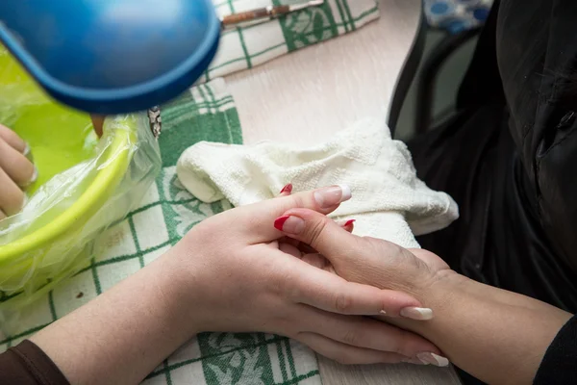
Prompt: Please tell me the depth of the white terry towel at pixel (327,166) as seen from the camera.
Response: Its depth is about 634 mm.

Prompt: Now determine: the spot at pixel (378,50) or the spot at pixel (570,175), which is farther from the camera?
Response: Probably the spot at pixel (378,50).

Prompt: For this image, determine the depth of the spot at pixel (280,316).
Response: Approximately 569 mm.

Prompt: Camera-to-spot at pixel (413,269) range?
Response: 560 mm from the camera.

